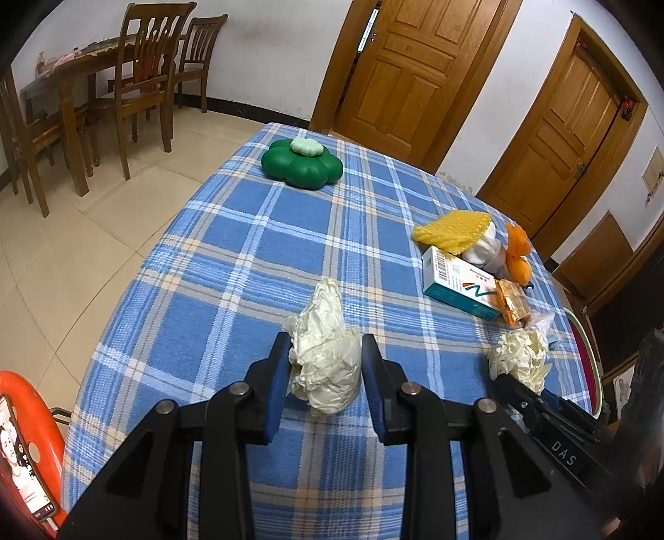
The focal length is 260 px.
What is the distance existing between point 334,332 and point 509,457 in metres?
0.088

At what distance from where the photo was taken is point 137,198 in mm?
930

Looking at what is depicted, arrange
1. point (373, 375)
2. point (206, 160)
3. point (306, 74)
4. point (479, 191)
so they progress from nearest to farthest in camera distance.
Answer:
point (373, 375) < point (206, 160) < point (306, 74) < point (479, 191)

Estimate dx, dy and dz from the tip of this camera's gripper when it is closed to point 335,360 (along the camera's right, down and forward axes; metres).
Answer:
(0.003, 0.001, -0.027)

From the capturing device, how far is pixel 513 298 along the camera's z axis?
19.9 cm

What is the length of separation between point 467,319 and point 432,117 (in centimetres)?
186.9

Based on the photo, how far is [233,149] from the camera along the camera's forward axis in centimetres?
137.7

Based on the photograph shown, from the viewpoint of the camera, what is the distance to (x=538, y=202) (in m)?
1.611

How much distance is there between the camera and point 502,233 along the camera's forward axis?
1.236 feet

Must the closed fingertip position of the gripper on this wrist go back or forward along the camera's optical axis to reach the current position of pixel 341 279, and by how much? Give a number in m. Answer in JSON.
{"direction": "forward", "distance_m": 0.071}

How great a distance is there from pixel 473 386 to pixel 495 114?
1788mm

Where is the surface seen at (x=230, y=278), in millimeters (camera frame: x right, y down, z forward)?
(-70, 2, 173)

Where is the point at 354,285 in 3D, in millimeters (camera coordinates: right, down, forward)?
(20, 9, 201)

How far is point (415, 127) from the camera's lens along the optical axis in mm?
1634

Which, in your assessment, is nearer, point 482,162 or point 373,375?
point 373,375

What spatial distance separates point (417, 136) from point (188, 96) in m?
2.024

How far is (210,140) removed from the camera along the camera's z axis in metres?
1.391

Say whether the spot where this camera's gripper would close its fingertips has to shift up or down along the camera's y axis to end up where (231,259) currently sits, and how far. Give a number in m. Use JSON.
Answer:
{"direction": "up", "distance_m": 0.046}

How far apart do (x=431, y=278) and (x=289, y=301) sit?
4.83 inches

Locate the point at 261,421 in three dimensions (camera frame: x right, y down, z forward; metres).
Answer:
(-0.020, 0.044, 0.065)

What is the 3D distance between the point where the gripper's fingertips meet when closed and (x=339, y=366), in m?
0.027

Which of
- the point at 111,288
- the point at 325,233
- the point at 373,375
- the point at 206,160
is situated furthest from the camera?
the point at 206,160

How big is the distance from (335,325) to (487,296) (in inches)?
7.17

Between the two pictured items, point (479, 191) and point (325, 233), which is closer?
point (325, 233)

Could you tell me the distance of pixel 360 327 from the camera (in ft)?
0.586

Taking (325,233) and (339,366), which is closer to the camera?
(339,366)

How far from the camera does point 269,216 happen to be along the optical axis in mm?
223
